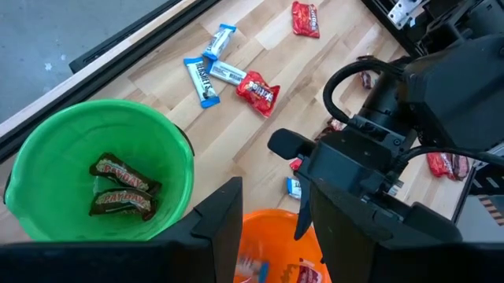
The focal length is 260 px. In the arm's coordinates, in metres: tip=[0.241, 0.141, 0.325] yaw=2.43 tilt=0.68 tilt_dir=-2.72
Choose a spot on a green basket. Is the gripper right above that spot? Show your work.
Green basket: at (118, 126)
Where the gripper would land: (194, 206)
Error right in the image ≈ -0.109 m
Error up in the image ≈ 0.095 m
Image right, in the arm's axes = (cos(yaw), sin(yaw)) = (cos(2.43), sin(2.43)) = (-0.757, 0.653)
Image up, in the arm's axes = (-sin(yaw), cos(yaw)) = (-0.653, -0.757)
Move = error right · image right + error up · image up = -0.109 · (-0.757, 0.653) + 0.095 · (-0.653, -0.757) = (0.020, -0.143) m
Target = tip + move = (0.241, 0.141) + (0.020, -0.143) = (0.261, -0.002) m
Length of the move = √(0.020² + (-0.143)²) = 0.144 m
Lined up (within 0.02 m)? 0.144 ≥ 0.02, so no
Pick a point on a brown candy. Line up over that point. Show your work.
Brown candy: at (111, 168)
Where the gripper would land: (194, 206)
Error right in the image ≈ -0.121 m
Error up in the image ≈ 0.050 m
Image right, in the arm's axes = (cos(yaw), sin(yaw)) = (cos(2.43), sin(2.43)) = (-0.757, 0.653)
Image up, in the arm's axes = (-sin(yaw), cos(yaw)) = (-0.653, -0.757)
Move = error right · image right + error up · image up = -0.121 · (-0.757, 0.653) + 0.050 · (-0.653, -0.757) = (0.059, -0.117) m
Target = tip + move = (0.241, 0.141) + (0.059, -0.117) = (0.300, 0.024) m
Length of the move = √(0.059² + (-0.117)²) = 0.131 m
Lined up before moving (within 0.02 m)? 0.131 ≥ 0.02, so no
